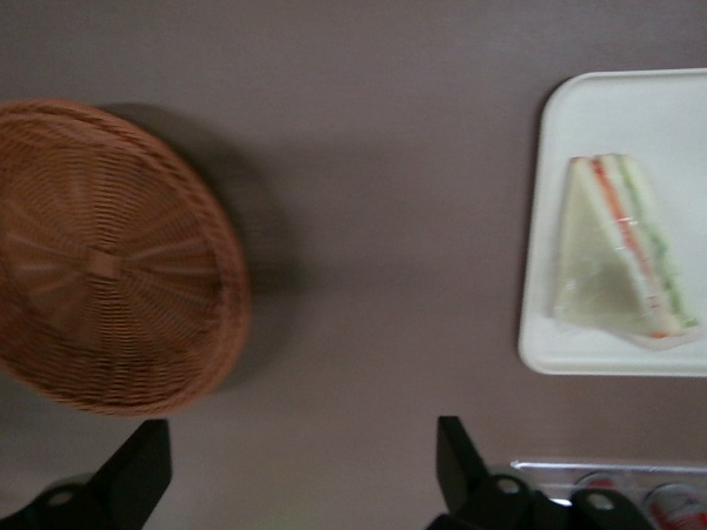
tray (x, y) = (691, 135)
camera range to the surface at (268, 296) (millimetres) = 442
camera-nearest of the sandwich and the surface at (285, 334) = sandwich
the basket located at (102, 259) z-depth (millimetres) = 428
